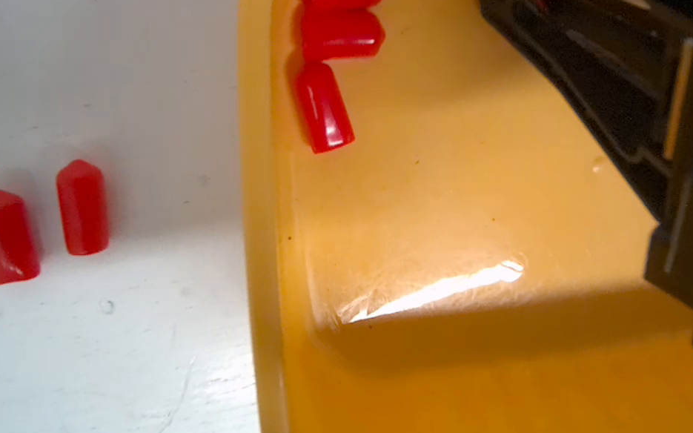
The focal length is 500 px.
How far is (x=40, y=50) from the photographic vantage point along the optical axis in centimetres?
13.3

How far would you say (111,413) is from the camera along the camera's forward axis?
158 mm

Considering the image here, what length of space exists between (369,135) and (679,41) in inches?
3.25

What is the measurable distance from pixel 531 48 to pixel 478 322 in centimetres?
8.7

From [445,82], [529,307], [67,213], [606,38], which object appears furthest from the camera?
[529,307]

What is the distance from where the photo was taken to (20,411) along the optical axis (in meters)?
0.152

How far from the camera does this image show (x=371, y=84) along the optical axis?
5.92 inches

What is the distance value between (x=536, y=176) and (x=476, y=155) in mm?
23

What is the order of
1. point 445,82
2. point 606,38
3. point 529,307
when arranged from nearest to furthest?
point 606,38 → point 445,82 → point 529,307

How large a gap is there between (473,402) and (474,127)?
8.4 cm

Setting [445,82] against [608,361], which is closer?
[445,82]

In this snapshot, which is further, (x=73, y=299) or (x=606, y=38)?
(x=73, y=299)

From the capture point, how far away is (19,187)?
139 mm

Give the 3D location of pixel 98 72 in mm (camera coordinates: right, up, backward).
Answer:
(-69, 38, -137)

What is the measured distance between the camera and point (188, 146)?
14.6 centimetres

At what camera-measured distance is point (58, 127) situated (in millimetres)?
138

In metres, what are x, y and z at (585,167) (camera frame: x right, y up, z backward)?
(0.082, 0.016, -0.172)

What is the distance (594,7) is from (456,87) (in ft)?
0.151

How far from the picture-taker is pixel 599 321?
0.186 meters

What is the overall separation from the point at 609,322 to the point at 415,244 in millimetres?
83

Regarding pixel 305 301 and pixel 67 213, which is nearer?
pixel 67 213

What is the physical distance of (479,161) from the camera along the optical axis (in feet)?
0.536

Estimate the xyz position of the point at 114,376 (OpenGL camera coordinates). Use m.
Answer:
(-0.072, -0.046, -0.156)
